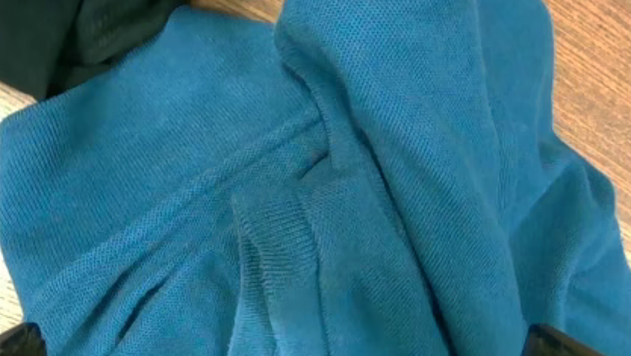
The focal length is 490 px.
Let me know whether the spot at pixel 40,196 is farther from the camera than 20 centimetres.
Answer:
no
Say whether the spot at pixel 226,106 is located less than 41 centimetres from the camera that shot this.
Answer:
yes
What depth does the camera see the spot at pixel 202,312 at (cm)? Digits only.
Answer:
16.5
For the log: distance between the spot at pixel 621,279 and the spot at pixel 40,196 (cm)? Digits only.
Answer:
24.7
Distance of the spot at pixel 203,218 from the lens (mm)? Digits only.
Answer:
170
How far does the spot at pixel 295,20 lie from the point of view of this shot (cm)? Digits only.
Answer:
14.9
